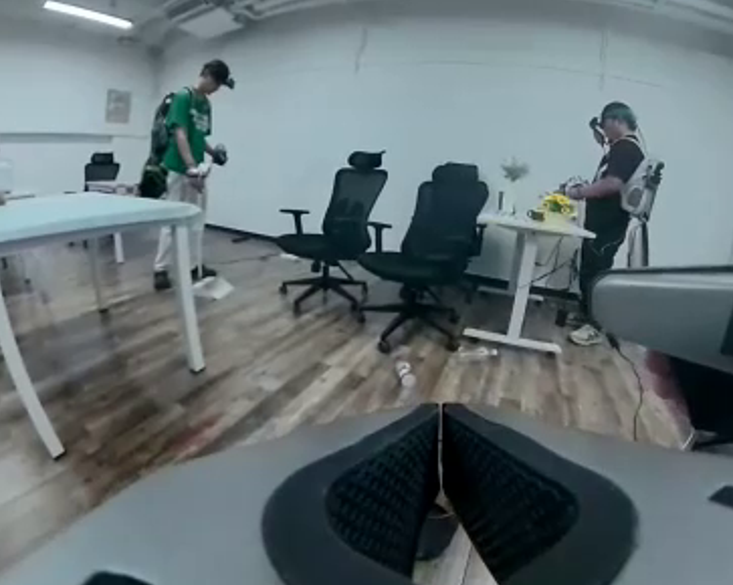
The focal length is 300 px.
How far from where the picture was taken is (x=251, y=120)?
11.604ft

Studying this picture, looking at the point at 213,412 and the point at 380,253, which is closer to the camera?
the point at 213,412

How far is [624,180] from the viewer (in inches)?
49.70

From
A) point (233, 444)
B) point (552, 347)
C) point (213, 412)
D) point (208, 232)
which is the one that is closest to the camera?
point (233, 444)

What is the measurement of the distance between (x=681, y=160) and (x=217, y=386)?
3.65 meters

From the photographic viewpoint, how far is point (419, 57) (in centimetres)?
244.4

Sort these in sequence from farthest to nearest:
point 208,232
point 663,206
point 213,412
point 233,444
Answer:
point 208,232 → point 663,206 → point 213,412 → point 233,444

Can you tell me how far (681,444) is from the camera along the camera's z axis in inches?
31.74

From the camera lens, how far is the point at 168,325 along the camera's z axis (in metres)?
1.77

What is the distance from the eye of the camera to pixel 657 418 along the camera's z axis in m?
0.98

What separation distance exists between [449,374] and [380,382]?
1.126 feet

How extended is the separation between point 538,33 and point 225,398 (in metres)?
3.52

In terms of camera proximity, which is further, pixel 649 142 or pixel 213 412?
pixel 649 142

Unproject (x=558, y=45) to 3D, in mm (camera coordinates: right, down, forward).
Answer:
(1603, -2213, 1812)

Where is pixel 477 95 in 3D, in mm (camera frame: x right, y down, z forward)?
(952, -1813, 2302)

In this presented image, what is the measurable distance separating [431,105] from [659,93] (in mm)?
2151

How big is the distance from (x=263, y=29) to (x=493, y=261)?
13.482ft

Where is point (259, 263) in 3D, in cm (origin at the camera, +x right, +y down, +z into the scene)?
(-106.2, -27.4, 302.8)

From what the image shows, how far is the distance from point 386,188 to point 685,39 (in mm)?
3321

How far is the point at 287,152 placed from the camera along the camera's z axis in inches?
134.09

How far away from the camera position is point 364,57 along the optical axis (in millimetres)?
2694

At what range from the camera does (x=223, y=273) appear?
8.807 ft

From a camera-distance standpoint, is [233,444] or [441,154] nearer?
[233,444]
